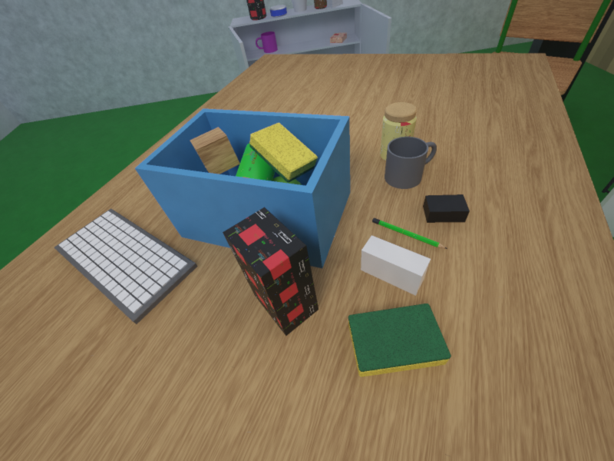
Camera-to-spot at 311,86 range? -> 39.5 inches.
Which has the larger distance to the camera, the jar located at 397,124 or the block located at 394,264? -> The jar.
Need depth of the pencil located at 408,233 from the camera. -> 20.1 inches.
Along the viewing direction, how far away is the mug located at 407,167? -> 22.1 inches.
distance from camera to the spot at 270,195? -> 15.6 inches.
The spot at 276,286 — depth? -> 13.1 inches.
